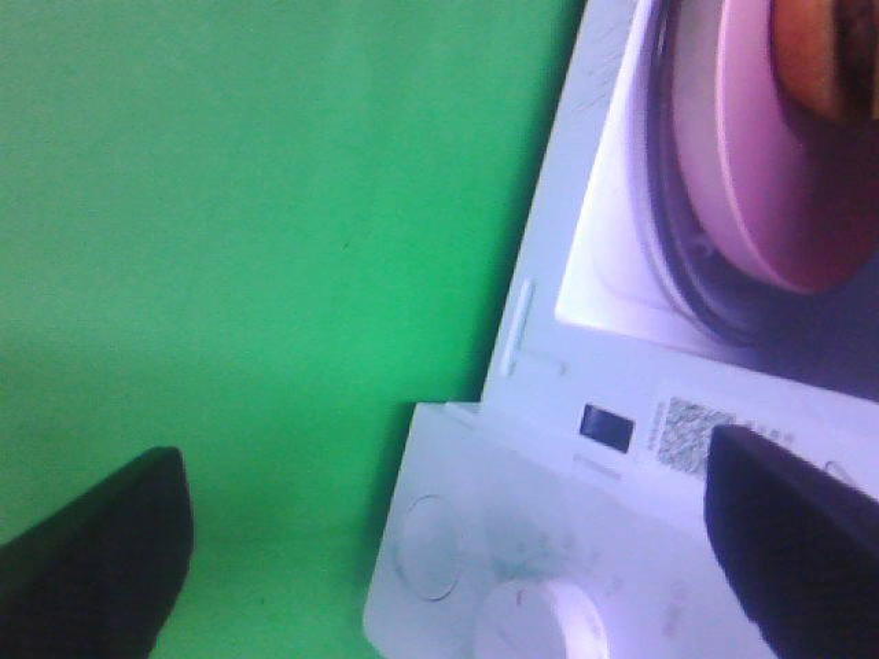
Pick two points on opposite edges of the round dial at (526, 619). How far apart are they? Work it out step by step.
True size ≈ 3.5 cm
Edges: (478, 619), (599, 619)
Size in the image = 599 - 478 = 121 px
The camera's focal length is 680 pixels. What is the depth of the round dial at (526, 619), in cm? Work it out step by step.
Depth = focal length × true size / size in the image = 680 × 3.5 / 121 = 19.7 cm
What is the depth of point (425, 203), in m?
0.271
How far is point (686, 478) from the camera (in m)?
0.181
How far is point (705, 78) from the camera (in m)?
0.247
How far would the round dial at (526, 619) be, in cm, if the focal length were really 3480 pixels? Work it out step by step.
Depth = focal length × true size / size in the image = 3480 × 3.5 / 121 = 100.7 cm
